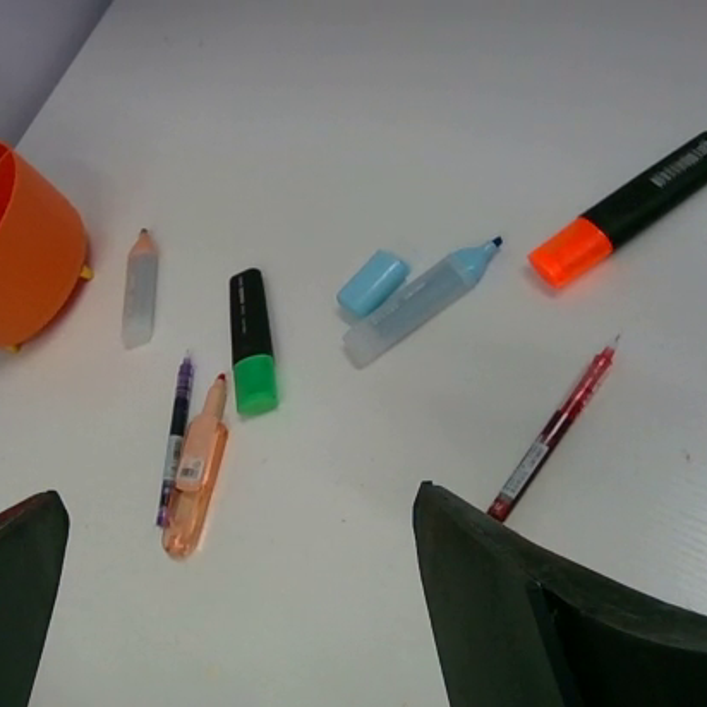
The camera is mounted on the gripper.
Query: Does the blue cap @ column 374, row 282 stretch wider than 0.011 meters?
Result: yes
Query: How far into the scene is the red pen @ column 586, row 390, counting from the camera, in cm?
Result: about 31.8 centimeters
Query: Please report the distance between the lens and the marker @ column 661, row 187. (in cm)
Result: about 32.9 centimeters
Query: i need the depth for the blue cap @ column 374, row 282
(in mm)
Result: about 390 millimeters
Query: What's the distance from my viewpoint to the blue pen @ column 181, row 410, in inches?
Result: about 17.2 inches
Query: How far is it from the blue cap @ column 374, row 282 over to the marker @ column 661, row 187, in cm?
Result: about 14.9 centimeters
